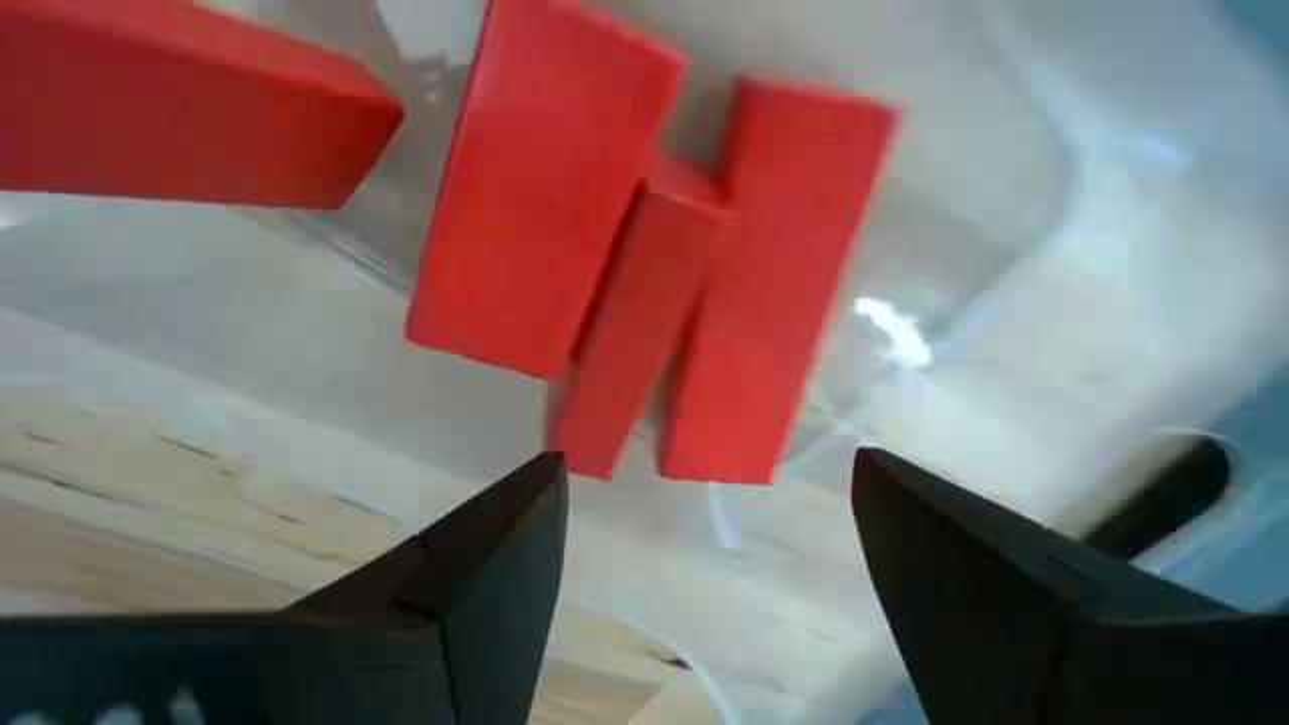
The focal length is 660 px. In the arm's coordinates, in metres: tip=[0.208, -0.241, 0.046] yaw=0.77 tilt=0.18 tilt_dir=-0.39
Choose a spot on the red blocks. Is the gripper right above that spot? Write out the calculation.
Red blocks: pixel (635, 303)
Going straight down, the gripper lands at: (696, 376)
Gap right in the image ~ -0.012 m
Gap up in the image ~ 0.020 m
Image right, in the arm's axes = (cos(yaw), sin(yaw)) = (cos(0.77), sin(0.77)) = (0.718, 0.696)
Image up, in the arm's axes = (-sin(yaw), cos(yaw)) = (-0.696, 0.718)
Move = gap right * image right + gap up * image up = -0.012 * (0.718, 0.696) + 0.020 * (-0.696, 0.718) = (-0.023, 0.006) m
New position = tip + move = (0.208, -0.241) + (-0.023, 0.006) = (0.185, -0.235) m
Distance to move = sqrt((-0.023)**2 + 0.006**2) = 0.024 m
Lined up (within 0.02 m)? 0.024 >= 0.02, so no
